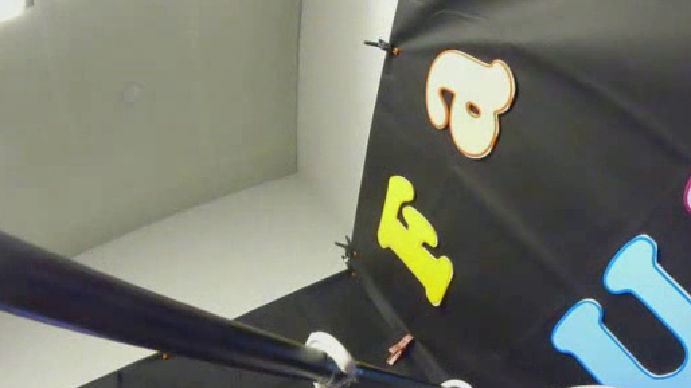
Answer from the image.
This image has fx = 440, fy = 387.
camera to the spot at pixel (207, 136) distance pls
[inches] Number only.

87.5

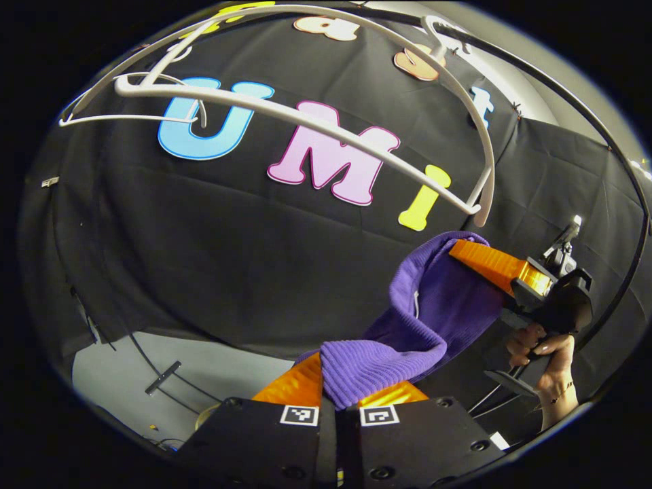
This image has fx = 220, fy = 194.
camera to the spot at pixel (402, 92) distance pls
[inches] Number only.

18.8

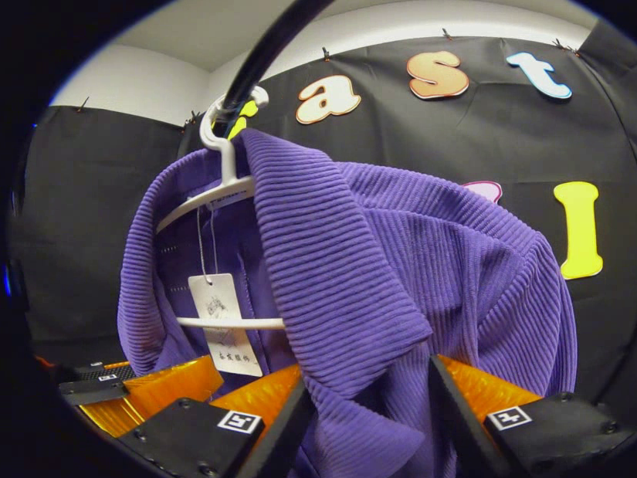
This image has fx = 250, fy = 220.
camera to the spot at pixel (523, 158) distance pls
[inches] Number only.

16.6

